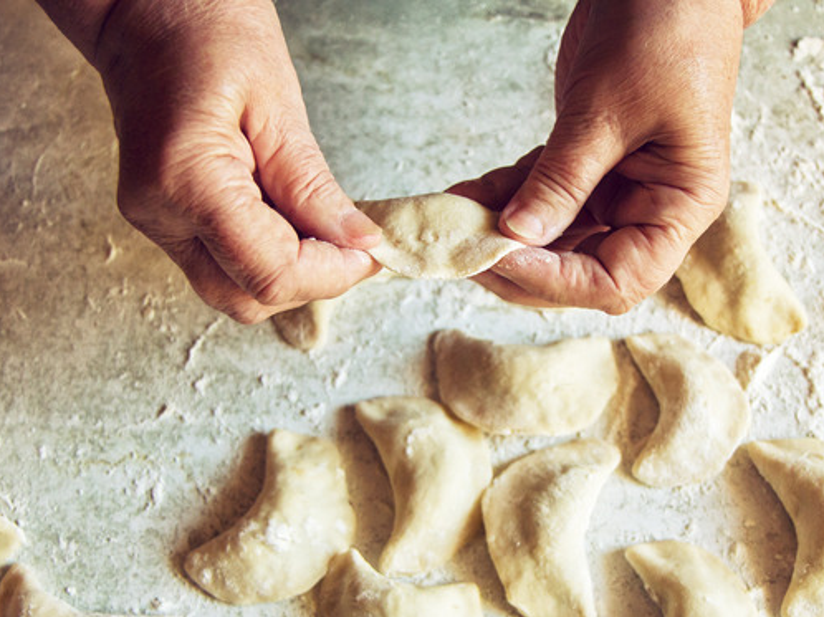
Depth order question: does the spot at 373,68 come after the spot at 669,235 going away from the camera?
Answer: yes
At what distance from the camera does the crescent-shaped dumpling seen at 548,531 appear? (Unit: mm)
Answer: 465
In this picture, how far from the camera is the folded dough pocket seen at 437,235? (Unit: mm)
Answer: 427
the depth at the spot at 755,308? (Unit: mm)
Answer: 509
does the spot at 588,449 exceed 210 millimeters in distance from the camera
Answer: yes
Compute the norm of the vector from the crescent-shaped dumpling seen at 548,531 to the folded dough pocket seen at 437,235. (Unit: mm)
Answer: 134
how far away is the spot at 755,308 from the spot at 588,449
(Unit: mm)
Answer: 103
